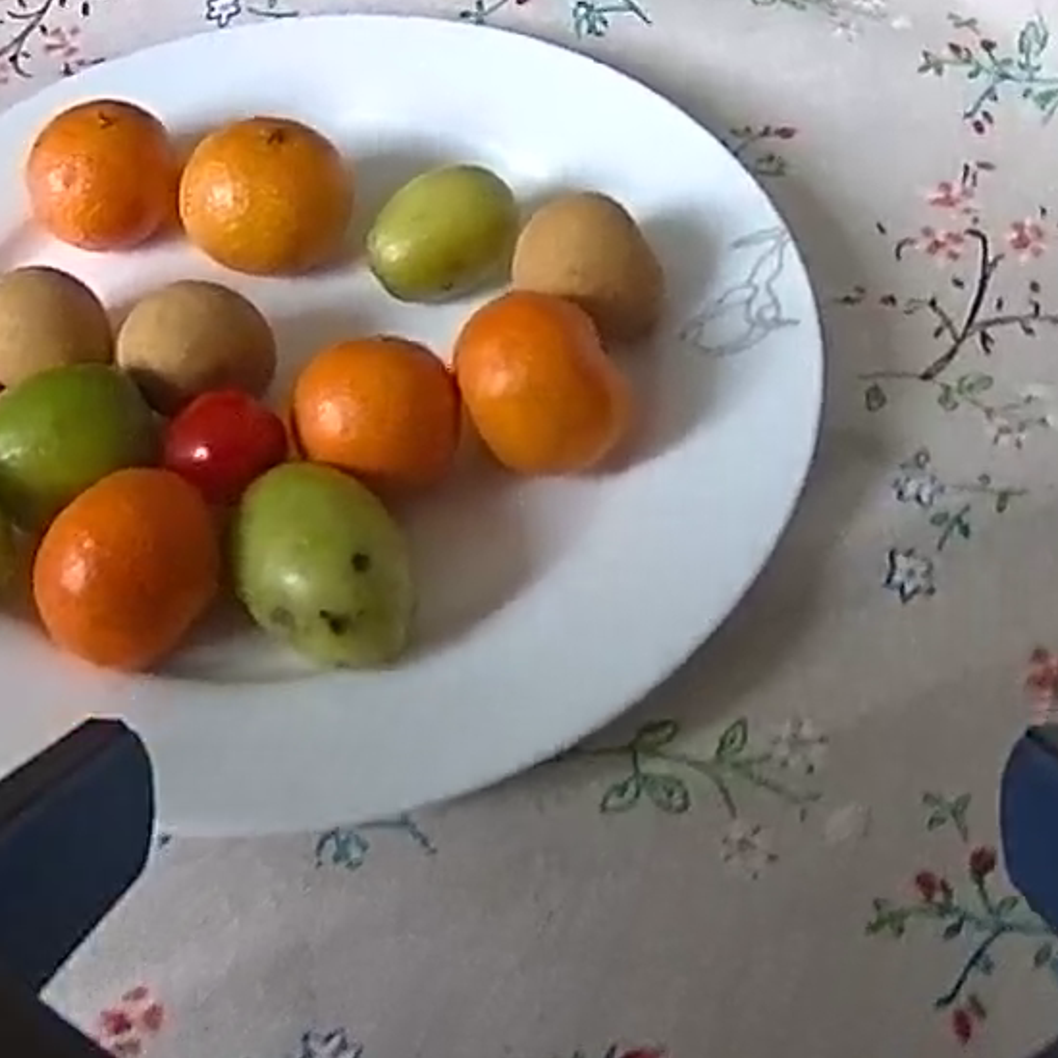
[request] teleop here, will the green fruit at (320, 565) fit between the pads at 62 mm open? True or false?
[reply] true
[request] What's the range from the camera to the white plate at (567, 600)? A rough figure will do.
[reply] approx. 237 mm
